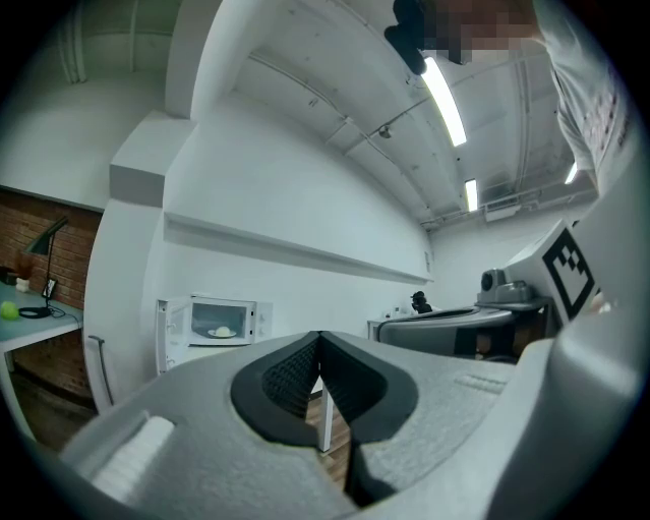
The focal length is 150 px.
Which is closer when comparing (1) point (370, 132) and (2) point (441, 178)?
(1) point (370, 132)

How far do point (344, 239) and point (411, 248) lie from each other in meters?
2.18

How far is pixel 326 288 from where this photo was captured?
5.146 feet

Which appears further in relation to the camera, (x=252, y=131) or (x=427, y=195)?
(x=427, y=195)

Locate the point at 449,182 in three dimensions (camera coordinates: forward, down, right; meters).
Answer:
(2.595, -1.669, 2.708)

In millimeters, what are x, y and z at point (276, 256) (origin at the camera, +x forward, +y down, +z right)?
(1277, -26, -419)

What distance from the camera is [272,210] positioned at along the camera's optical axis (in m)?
1.15

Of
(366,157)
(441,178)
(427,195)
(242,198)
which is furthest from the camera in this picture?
(427,195)

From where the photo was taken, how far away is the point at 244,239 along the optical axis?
1.12 metres

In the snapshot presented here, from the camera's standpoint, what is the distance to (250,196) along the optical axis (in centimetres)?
104.3

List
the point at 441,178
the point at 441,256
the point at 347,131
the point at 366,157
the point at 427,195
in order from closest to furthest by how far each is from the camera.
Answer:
the point at 347,131 → the point at 366,157 → the point at 441,178 → the point at 427,195 → the point at 441,256

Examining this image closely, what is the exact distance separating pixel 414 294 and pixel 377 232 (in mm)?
1442

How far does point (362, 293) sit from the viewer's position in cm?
194.1

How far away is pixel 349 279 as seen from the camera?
1825 mm

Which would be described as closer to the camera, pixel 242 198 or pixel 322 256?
pixel 242 198

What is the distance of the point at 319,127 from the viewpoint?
1.64 meters

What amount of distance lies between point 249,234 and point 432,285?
500.0 centimetres

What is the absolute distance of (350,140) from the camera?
1.82 meters

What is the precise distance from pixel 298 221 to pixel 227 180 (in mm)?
655

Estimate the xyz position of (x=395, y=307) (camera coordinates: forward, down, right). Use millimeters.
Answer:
(2456, 827, 1209)

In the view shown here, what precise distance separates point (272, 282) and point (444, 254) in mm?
4902

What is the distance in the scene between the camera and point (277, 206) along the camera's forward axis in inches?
46.53

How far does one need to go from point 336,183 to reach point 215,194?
1.34 m
